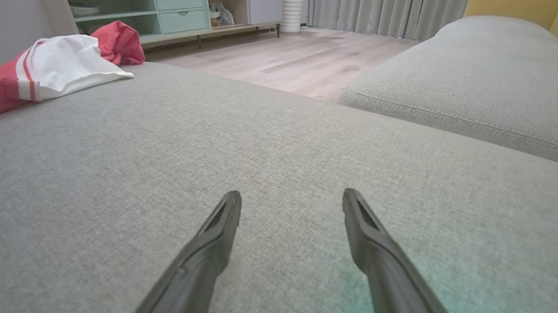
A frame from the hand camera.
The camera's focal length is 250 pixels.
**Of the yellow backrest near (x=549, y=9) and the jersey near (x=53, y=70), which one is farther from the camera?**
yellow backrest

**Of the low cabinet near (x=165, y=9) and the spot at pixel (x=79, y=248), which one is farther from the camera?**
low cabinet near (x=165, y=9)

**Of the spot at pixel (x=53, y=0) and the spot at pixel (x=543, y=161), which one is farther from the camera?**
spot at pixel (x=53, y=0)

